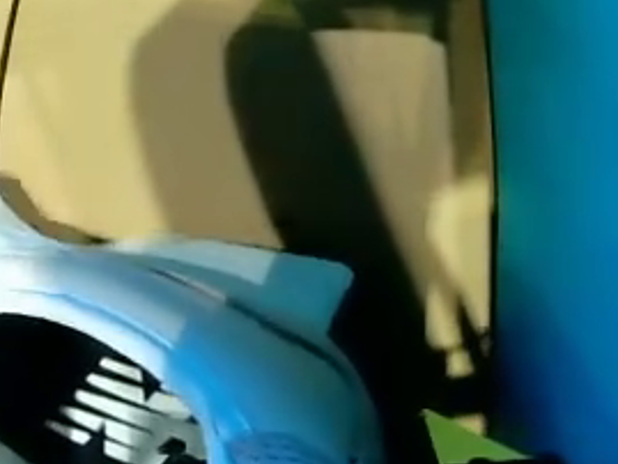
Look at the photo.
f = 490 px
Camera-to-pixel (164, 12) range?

about 0.178 meters

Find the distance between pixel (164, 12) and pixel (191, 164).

about 0.066 meters

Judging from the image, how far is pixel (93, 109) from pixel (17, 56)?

about 0.057 meters

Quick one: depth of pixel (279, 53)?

about 0.173 meters

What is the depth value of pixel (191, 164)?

about 0.175 meters

